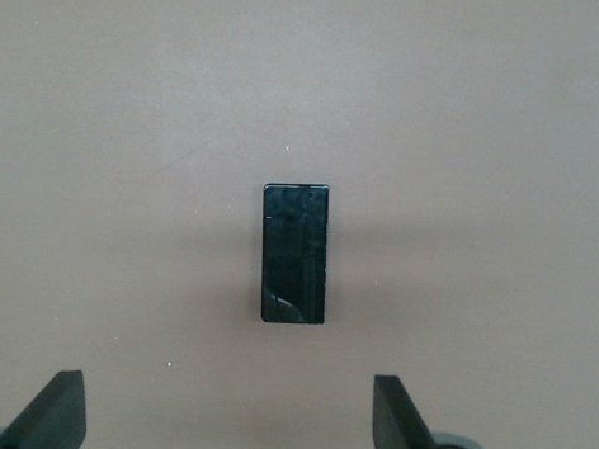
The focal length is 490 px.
<question>Less than 30 centimeters between the lens and the surface at (18, 268)? (yes/no)</question>
<answer>No.</answer>
<question>Who's closer to the camera, the surface at (31, 445) or the surface at (235, 396)?</question>
<answer>surface at (31, 445)</answer>
<question>how far the surface at (229, 104) from the surface at (235, 396)
Answer in cm.</question>
<answer>33.6</answer>
<question>Work out how far the surface at (31, 445) is from the surface at (18, 268). Answer in cm.</question>
<answer>50.3</answer>
<question>From the camera, how far is the surface at (229, 104)? Answer in cm.</question>
<answer>52.8</answer>
<question>distance from the surface at (569, 145) to the surface at (369, 338)? Answer in cm.</question>
<answer>30.5</answer>
